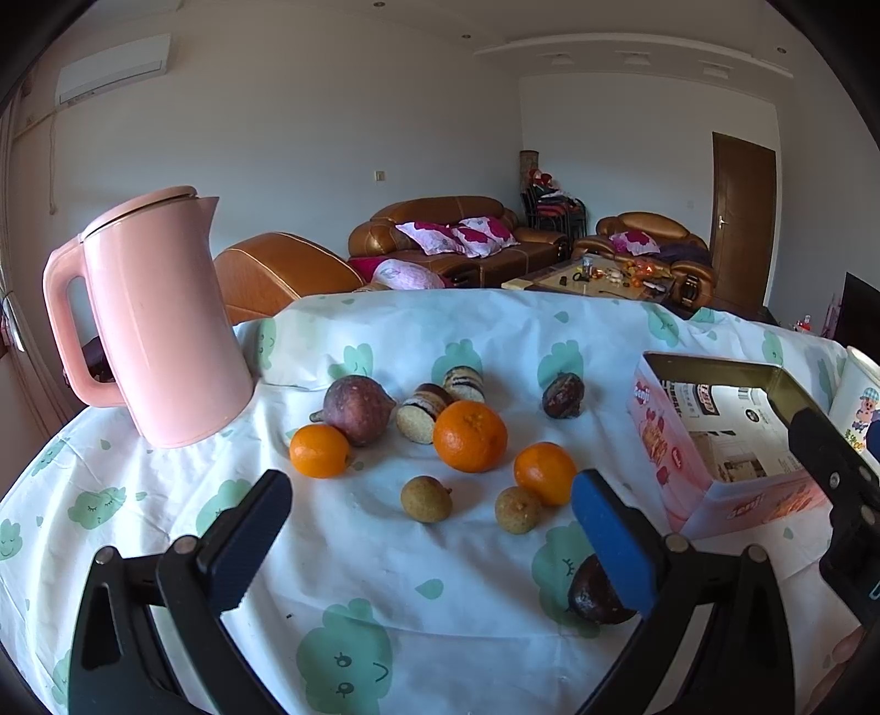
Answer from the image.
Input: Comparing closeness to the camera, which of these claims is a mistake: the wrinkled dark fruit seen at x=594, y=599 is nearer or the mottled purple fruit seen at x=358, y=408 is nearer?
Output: the mottled purple fruit is nearer
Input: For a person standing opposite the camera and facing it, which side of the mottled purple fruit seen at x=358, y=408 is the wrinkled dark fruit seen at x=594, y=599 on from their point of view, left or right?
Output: left
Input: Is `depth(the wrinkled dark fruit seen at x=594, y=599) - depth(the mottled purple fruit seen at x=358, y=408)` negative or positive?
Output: negative
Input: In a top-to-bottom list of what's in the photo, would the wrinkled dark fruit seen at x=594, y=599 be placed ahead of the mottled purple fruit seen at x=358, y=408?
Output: no
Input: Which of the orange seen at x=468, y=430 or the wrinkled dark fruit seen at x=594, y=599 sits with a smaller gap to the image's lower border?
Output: the wrinkled dark fruit
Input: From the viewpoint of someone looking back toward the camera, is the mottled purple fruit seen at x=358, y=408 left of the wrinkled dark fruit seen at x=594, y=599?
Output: no
